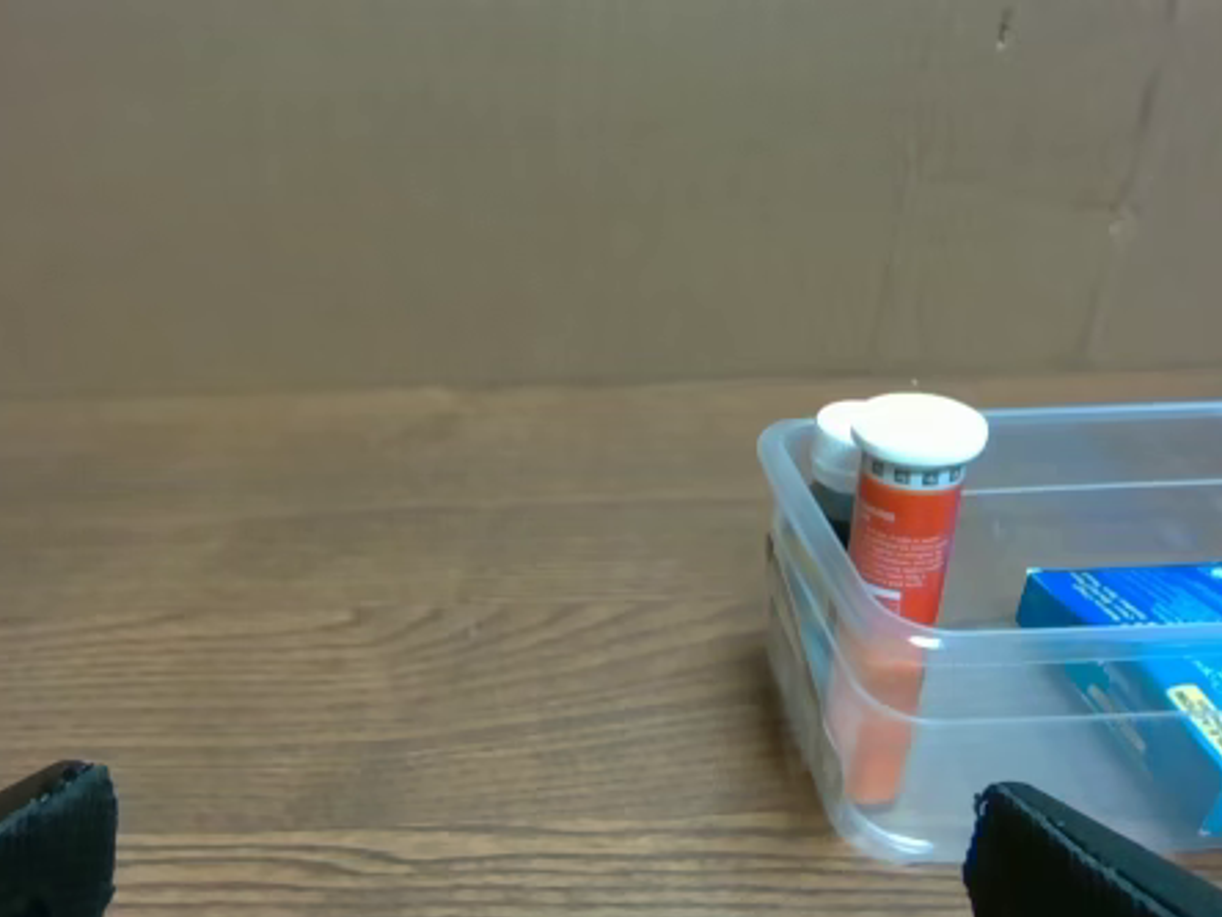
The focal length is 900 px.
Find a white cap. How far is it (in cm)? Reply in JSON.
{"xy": [926, 430], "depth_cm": 23.7}
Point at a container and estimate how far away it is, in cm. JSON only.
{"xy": [1157, 483], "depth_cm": 34.8}
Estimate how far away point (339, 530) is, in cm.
46.3
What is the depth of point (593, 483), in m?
0.497
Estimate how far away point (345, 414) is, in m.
0.586
